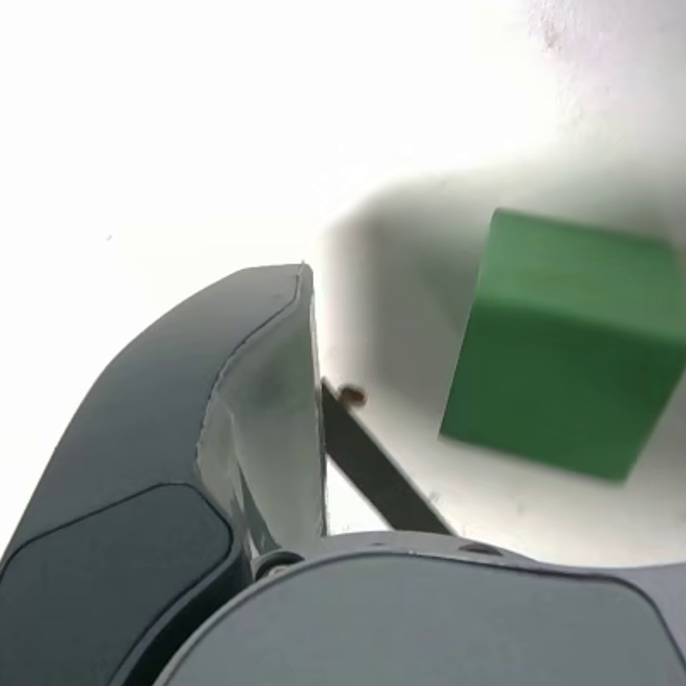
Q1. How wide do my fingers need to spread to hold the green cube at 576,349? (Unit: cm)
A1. 3.9

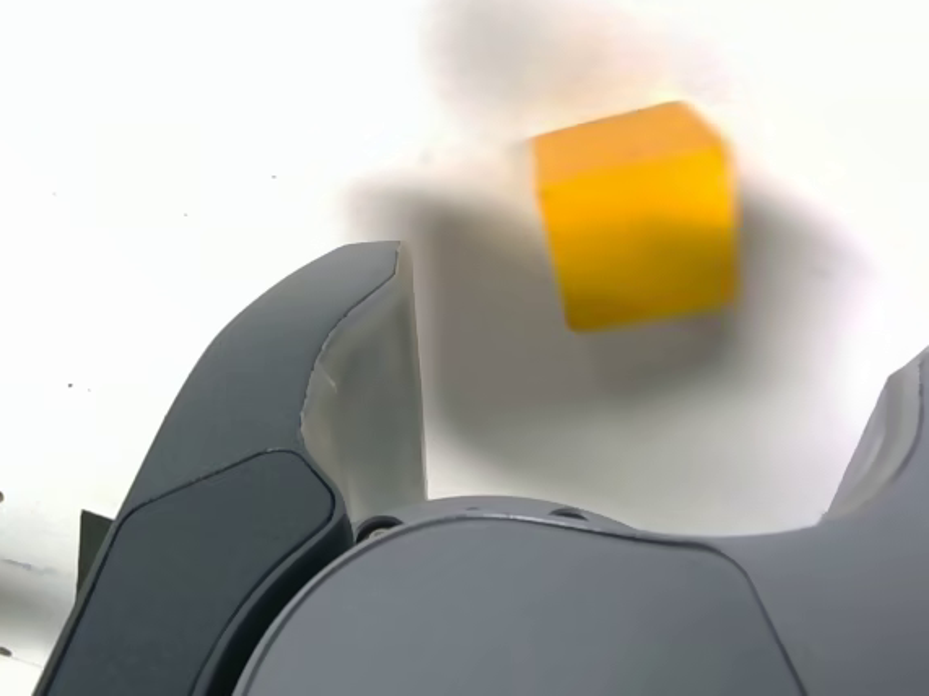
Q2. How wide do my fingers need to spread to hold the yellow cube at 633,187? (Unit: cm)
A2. 4.0

